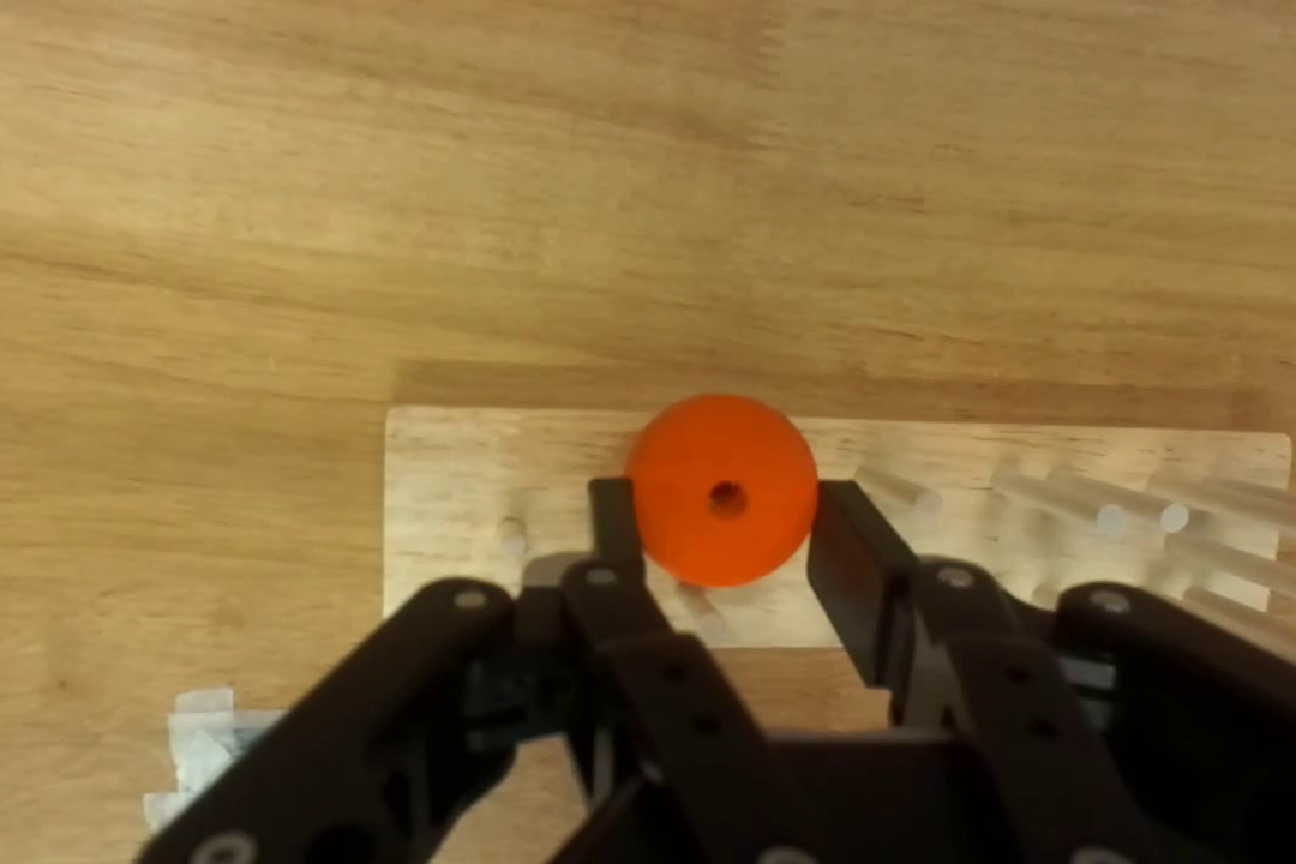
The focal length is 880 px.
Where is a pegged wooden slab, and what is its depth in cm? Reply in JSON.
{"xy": [487, 466], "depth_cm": 18.6}
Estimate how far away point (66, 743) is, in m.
0.197
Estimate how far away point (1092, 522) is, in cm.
17.2
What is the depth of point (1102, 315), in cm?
21.3
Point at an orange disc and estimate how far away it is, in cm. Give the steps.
Pixel: (721, 463)
Edges: (704, 396), (746, 582)
Apparent size = sqrt((746 - 704)**2 + (582 - 396)**2) = 191 px
Real size ~ 3.6 cm
Depth = focal length * real size / apparent size = 880 * 3.6 / 191 = 16.6 cm
